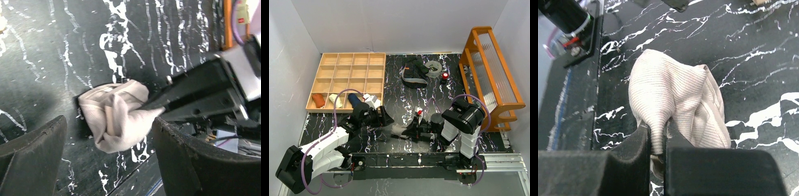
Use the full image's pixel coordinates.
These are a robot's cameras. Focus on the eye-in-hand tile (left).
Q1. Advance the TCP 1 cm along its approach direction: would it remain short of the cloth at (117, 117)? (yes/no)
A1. Yes

